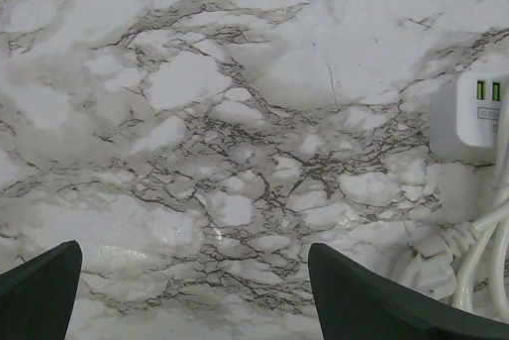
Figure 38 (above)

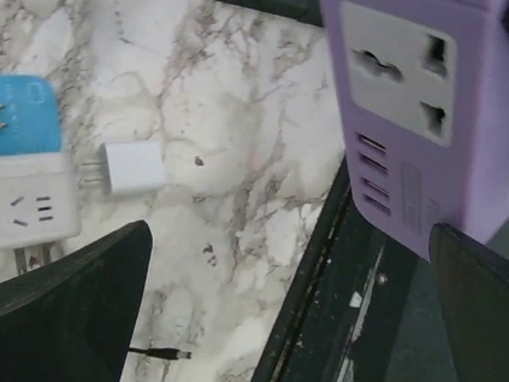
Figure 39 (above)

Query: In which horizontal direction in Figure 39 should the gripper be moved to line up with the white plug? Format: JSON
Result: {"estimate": "left"}
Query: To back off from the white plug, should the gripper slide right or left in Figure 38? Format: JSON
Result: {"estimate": "left"}
